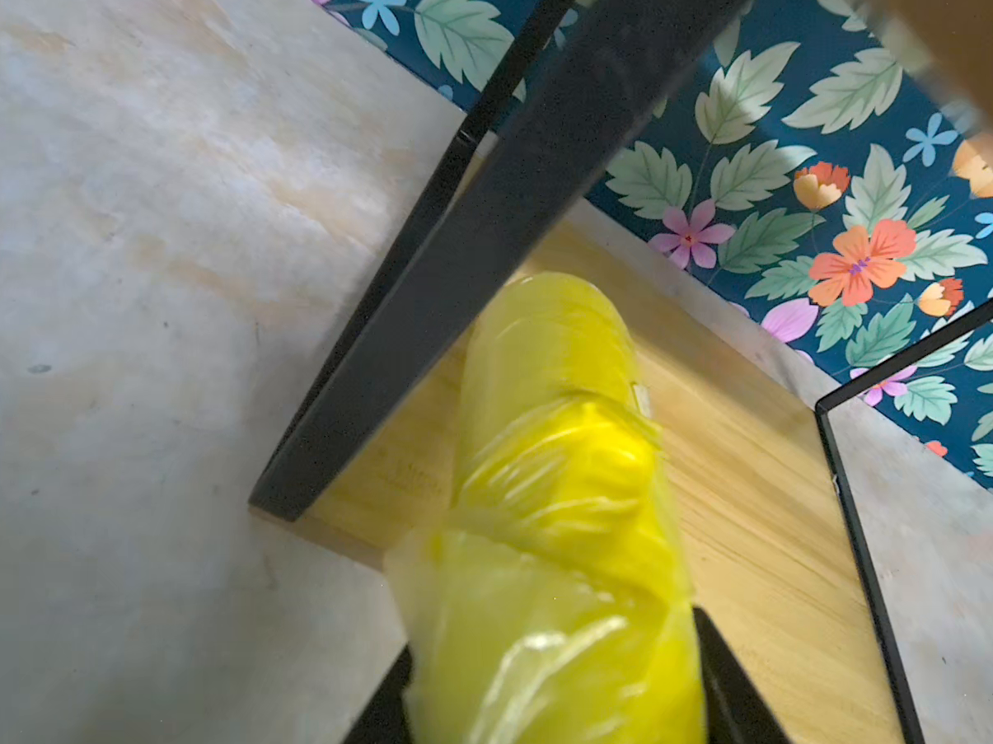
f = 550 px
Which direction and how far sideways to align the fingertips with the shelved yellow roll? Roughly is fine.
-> 7 mm left
